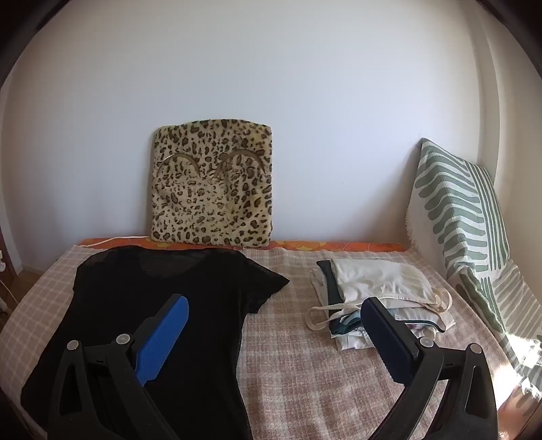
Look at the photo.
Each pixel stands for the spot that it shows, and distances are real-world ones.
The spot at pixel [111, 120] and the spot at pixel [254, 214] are 0.623 m apart.
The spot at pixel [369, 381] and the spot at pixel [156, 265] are 0.498 m apart.
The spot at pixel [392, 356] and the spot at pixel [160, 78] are 0.782 m apart.
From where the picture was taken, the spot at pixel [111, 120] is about 0.480 m away.
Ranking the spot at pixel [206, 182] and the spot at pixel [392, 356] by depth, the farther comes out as the spot at pixel [206, 182].
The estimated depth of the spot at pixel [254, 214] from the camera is 0.561 m.
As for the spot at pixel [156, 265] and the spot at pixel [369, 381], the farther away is the spot at pixel [156, 265].
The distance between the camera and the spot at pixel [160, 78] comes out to 0.449 m.
